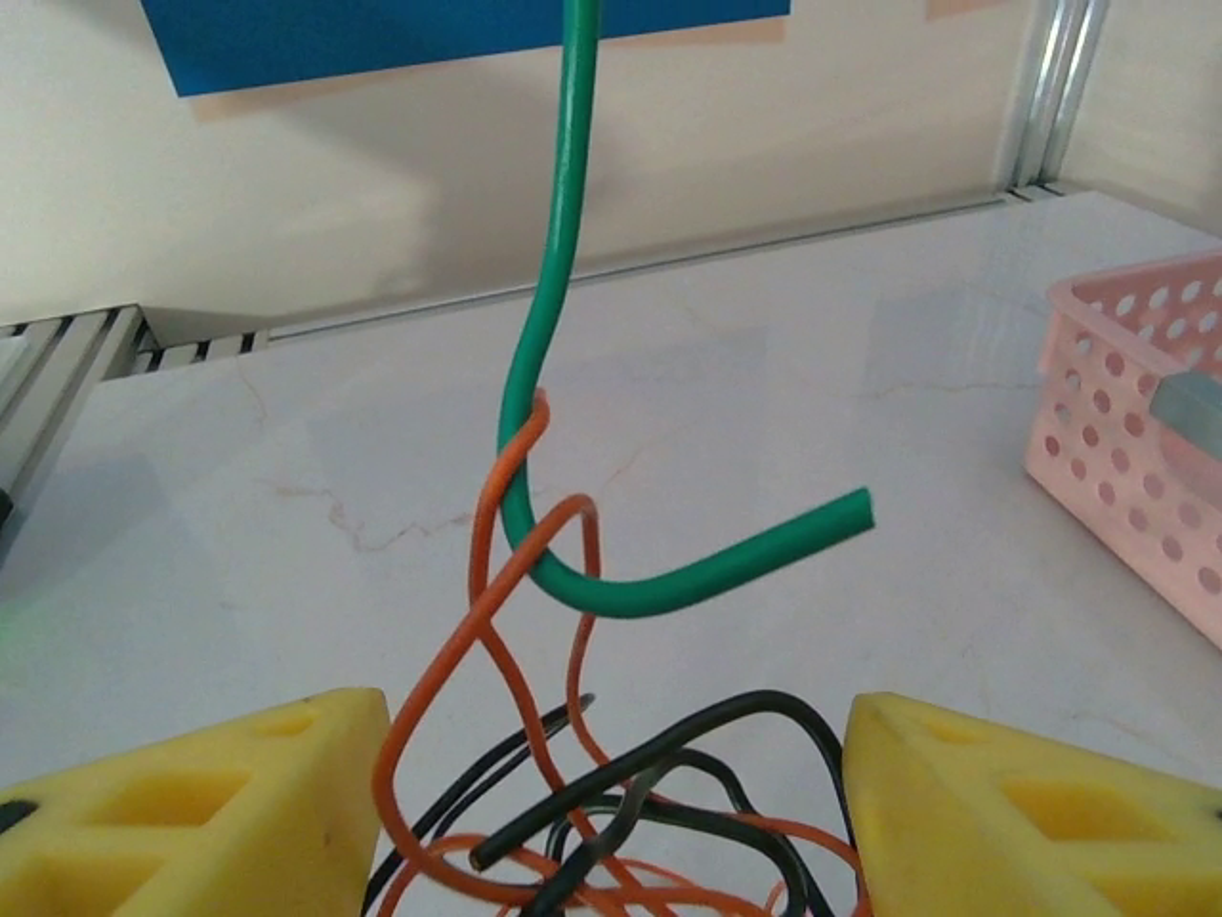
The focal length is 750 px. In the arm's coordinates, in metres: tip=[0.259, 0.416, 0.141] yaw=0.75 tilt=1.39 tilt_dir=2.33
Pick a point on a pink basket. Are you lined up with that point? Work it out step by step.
Pink basket: at (1152, 472)
Going straight down, the gripper lands at: (618, 727)
Error right in the image ≈ 0.173 m
Error up in the image ≈ 0.139 m
Image right, in the arm's axes = (cos(yaw), sin(yaw)) = (cos(0.75), sin(0.75)) = (0.732, 0.682)
Image up, in the arm's axes = (-sin(yaw), cos(yaw)) = (-0.682, 0.732)
Move = error right * image right + error up * image up = 0.173 * (0.732, 0.682) + 0.139 * (-0.682, 0.732) = (0.032, 0.220) m
New position = tip + move = (0.259, 0.416) + (0.032, 0.220) = (0.291, 0.636) m
Length of the move = sqrt(0.032^2 + 0.220^2) = 0.222 m
Lined up (within 0.02 m)? 0.222 >= 0.02, so no
